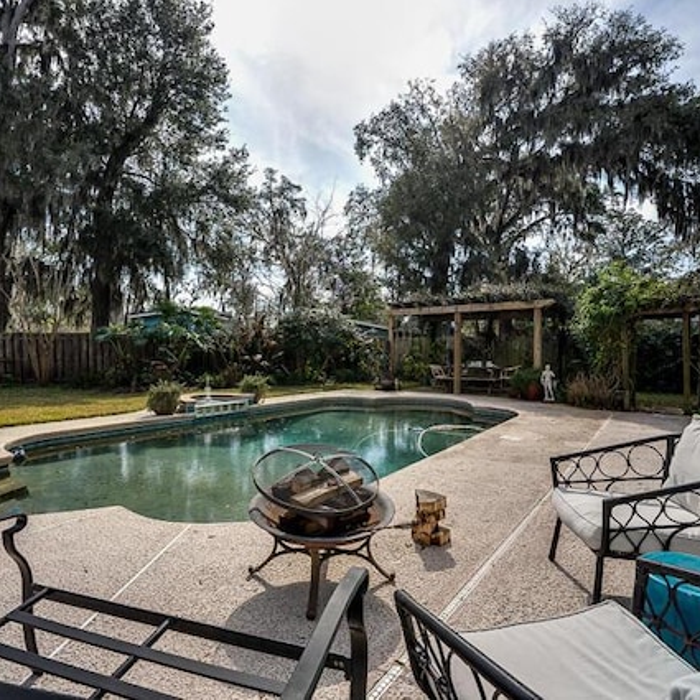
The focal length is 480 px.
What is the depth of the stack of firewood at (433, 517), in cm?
297.3
